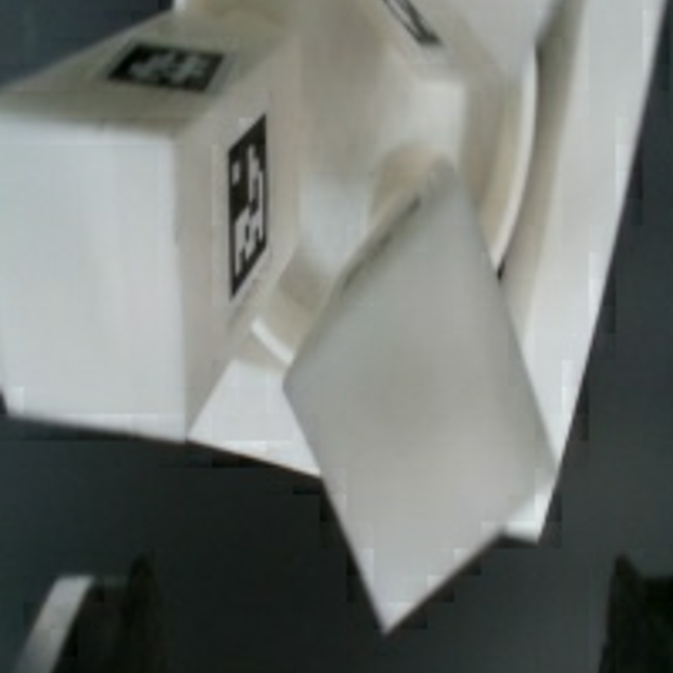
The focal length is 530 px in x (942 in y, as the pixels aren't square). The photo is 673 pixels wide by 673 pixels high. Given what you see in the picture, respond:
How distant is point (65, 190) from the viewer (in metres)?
0.094

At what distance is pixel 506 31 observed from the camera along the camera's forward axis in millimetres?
83

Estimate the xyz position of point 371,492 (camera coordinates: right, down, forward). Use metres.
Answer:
(0.006, 0.016, 0.093)

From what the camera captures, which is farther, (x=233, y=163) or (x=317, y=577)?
(x=317, y=577)

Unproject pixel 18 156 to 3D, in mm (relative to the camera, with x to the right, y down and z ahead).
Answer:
(-54, -17, 93)

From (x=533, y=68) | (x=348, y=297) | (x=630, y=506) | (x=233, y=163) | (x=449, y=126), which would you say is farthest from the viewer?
(x=630, y=506)

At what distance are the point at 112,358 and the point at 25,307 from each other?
0.016 meters

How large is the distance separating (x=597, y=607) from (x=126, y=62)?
214mm

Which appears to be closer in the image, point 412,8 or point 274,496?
point 412,8

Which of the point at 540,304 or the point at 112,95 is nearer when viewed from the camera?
the point at 112,95

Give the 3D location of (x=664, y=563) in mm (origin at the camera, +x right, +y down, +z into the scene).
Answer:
(135, 53, 217)

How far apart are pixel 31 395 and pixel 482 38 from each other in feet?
0.296

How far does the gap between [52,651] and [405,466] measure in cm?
5.4

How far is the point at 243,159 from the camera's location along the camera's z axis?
12.0cm

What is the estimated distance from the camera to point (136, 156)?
9.2cm

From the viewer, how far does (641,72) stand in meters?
0.139

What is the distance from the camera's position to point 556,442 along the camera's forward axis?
17.1 centimetres

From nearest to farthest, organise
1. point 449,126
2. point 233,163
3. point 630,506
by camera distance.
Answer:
point 233,163, point 449,126, point 630,506

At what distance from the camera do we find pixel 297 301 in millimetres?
183

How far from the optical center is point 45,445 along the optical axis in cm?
22.0

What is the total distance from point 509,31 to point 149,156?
0.060 metres

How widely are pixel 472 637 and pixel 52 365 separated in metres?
0.187

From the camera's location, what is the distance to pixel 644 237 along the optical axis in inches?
7.16
